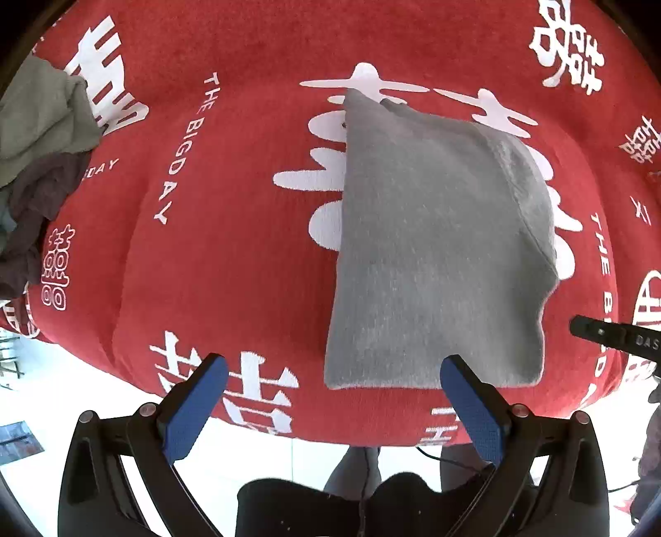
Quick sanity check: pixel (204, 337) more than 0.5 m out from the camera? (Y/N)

N.

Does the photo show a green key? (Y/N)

N.

